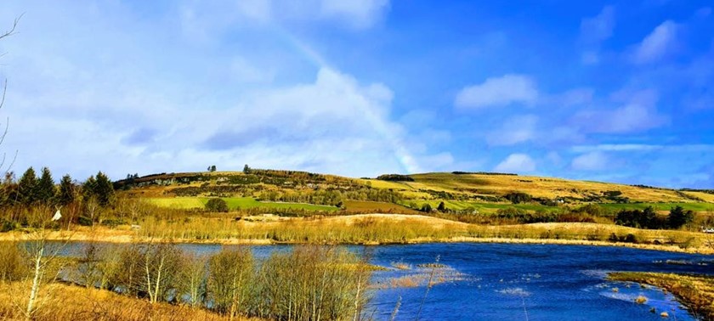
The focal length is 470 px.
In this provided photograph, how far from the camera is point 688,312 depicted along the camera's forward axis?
32844 mm

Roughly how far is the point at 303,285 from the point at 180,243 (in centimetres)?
5693

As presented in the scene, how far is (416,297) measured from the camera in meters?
38.6

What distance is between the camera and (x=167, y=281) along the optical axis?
3375 cm

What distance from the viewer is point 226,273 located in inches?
1238

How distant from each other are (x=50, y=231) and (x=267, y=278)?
17.7 meters

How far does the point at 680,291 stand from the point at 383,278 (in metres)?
26.5

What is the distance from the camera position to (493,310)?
35.2 meters

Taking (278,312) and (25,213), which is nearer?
(278,312)

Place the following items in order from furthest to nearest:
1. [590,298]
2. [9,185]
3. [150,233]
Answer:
[150,233], [590,298], [9,185]

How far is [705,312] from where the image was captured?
1296 inches

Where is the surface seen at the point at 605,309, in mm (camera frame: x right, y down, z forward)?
(18827, 11296, 35625)

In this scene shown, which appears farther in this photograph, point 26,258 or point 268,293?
point 268,293

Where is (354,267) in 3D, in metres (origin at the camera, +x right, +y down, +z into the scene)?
(-0.19, 6.96, 30.47)

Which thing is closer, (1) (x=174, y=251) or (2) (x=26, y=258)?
(2) (x=26, y=258)

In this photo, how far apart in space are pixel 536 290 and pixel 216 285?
2917 centimetres

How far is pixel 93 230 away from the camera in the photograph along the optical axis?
7481 centimetres

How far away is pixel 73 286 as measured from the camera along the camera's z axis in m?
30.1

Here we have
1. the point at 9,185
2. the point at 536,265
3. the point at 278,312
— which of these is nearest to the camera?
the point at 9,185

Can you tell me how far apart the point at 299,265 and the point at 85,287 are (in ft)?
53.8

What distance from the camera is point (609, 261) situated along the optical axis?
224ft

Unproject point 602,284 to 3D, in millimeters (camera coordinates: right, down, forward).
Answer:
(24385, 12383, 46781)

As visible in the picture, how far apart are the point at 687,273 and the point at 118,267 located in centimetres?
5868
